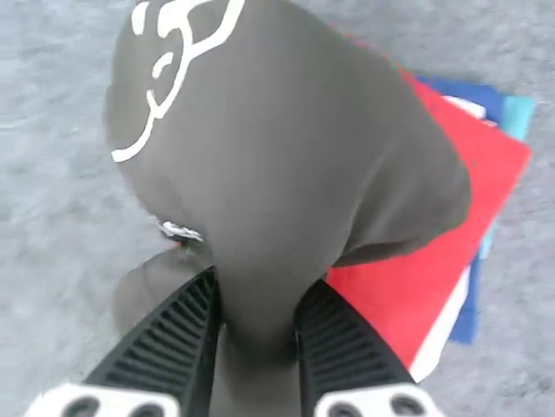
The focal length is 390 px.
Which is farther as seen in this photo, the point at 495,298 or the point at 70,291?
the point at 495,298

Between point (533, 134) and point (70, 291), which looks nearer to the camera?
point (70, 291)

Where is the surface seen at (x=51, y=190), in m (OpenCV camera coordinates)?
(-0.153, -0.012, 0.255)

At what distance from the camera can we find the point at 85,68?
0.262 metres

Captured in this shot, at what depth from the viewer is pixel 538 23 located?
305 mm

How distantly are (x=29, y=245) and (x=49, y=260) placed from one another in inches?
0.63

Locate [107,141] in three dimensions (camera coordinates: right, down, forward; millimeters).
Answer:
(-119, -45, 260)

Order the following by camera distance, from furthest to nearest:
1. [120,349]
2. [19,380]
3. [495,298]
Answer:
[495,298] > [19,380] > [120,349]

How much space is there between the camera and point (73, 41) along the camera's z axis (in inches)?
10.30

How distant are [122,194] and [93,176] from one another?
0.072 ft

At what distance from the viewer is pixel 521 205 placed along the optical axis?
298 millimetres

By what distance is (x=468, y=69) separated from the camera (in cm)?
29.6

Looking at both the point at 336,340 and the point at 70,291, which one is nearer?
the point at 336,340

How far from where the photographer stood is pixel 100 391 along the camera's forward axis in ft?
0.238

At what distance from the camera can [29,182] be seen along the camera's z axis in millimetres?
254

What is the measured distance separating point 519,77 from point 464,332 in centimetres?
19.8

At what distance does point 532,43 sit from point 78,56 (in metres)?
0.334

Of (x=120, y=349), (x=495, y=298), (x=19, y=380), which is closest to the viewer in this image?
(x=120, y=349)

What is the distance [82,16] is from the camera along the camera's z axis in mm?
263

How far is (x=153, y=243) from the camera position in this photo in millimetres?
262

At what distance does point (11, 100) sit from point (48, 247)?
99 mm

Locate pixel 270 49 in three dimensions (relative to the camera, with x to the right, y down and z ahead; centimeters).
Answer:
(-0.4, -3.9, 9.7)

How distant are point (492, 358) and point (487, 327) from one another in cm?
2.2
